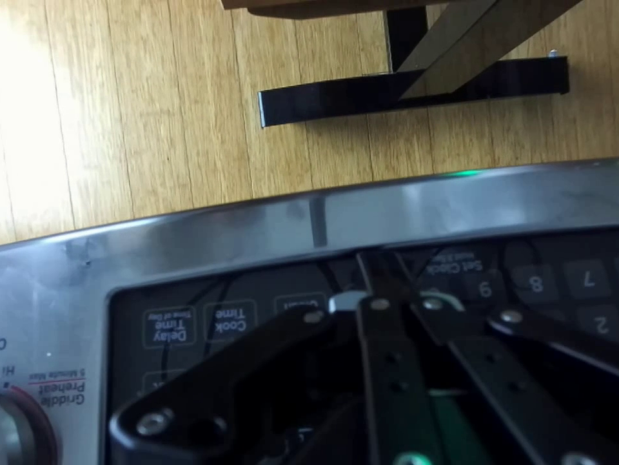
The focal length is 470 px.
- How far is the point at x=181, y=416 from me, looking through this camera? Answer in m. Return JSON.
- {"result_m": 0.086}
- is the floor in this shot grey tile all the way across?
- No, the floor is light wood planks.
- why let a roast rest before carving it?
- So it holds its juices better
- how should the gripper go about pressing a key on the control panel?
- Fingers closed, light straight push, then back off.
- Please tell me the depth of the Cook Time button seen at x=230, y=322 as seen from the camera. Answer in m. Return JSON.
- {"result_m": 0.172}
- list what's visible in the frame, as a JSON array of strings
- ["stove control panel", "control knob", "black gripper", "wood floor", "dark furniture base"]
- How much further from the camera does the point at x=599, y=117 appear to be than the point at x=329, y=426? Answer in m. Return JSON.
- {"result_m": 1.003}
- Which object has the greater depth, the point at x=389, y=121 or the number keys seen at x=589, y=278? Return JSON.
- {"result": "point at x=389, y=121"}
